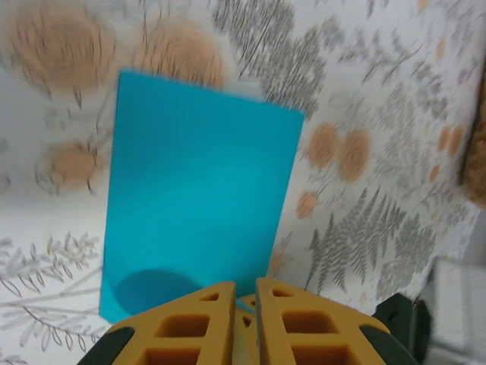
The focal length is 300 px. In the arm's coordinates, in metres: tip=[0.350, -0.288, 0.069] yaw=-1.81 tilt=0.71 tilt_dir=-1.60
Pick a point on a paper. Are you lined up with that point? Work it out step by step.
Paper: pixel (203, 160)
Where the gripper would land if it went straight down: (166, 232)
Error right in the image ≈ 0.021 m
Error up in the image ≈ 0.031 m
Image right, in the arm's axes = (cos(yaw), sin(yaw)) = (cos(-1.81), sin(-1.81)) = (-0.237, -0.972)
Image up, in the arm's axes = (-sin(yaw), cos(yaw)) = (0.972, -0.237)
Move = error right * image right + error up * image up = 0.021 * (-0.237, -0.972) + 0.031 * (0.972, -0.237) = (0.025, -0.028) m
Target = tip + move = (0.350, -0.288) + (0.025, -0.028) = (0.375, -0.316) m
Distance to move = sqrt(0.025^2 + (-0.028)^2) = 0.038 m
Lined up (within 0.02 m)? 0.038 >= 0.02, so no
